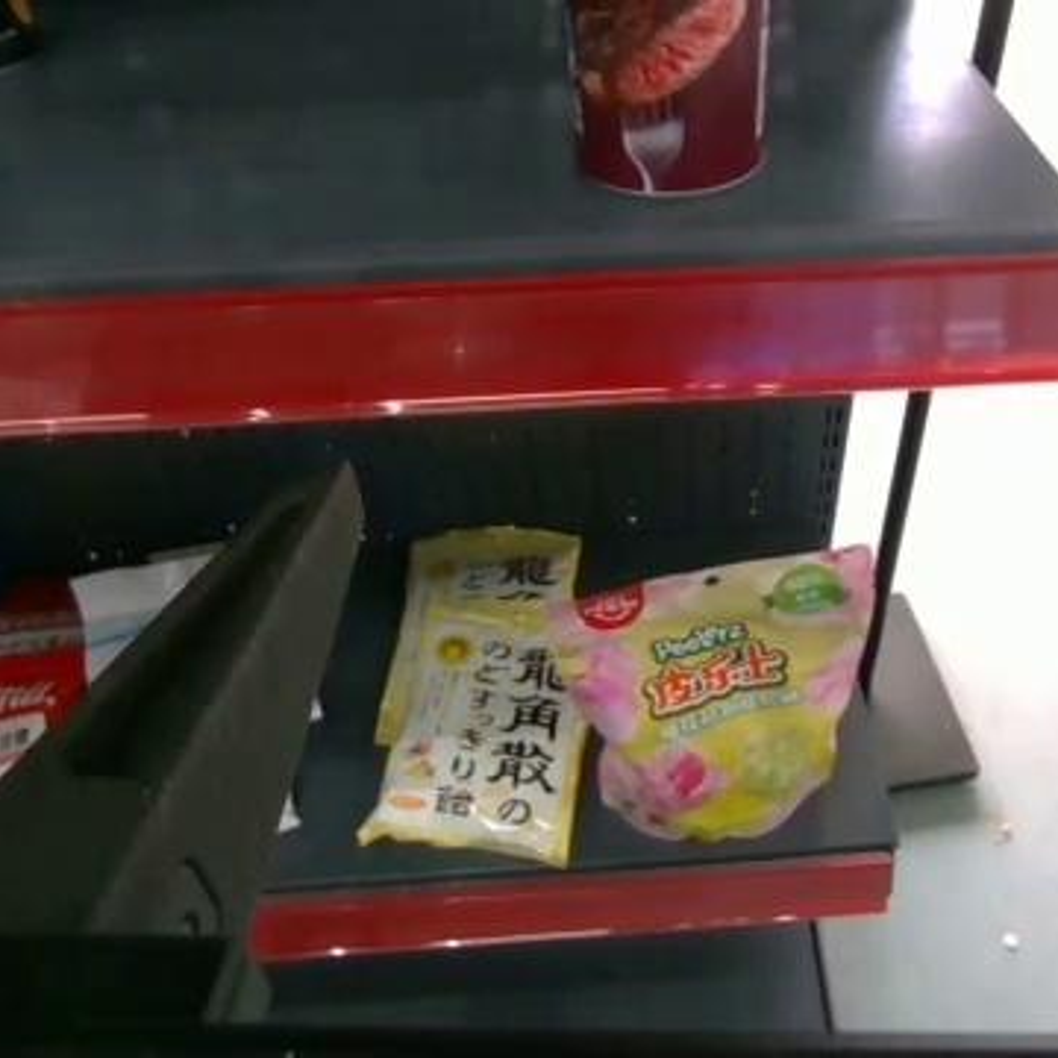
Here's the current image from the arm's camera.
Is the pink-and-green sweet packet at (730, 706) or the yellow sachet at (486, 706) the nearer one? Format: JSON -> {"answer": "pink-and-green sweet packet"}
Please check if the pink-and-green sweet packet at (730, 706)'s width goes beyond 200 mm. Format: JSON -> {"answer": false}
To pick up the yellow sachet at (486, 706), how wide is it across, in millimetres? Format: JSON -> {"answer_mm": 117}
